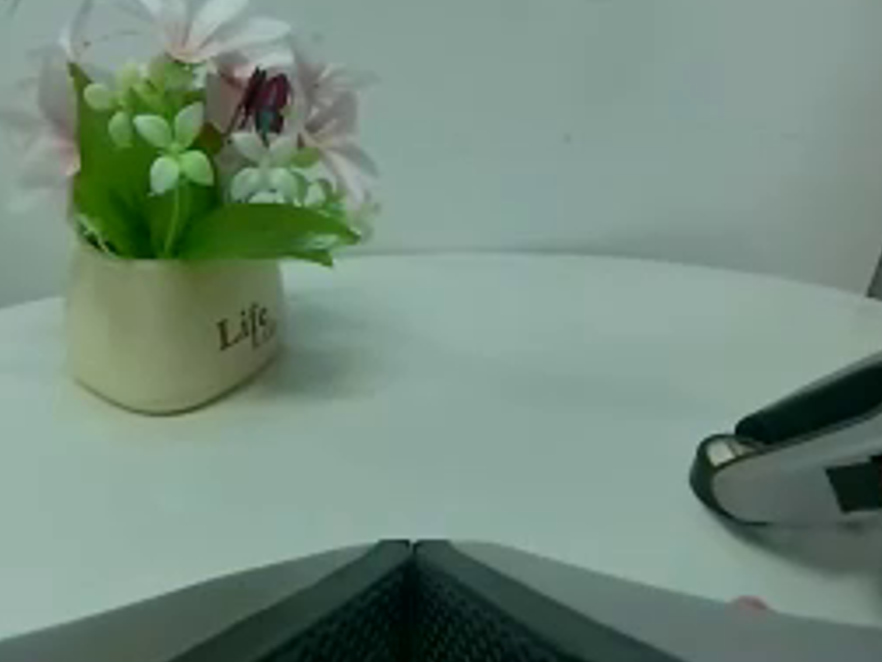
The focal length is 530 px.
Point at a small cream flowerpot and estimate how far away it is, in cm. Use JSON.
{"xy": [159, 334], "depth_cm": 23.2}
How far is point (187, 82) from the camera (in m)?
0.184
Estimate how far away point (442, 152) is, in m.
0.477
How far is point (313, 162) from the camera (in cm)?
21.5
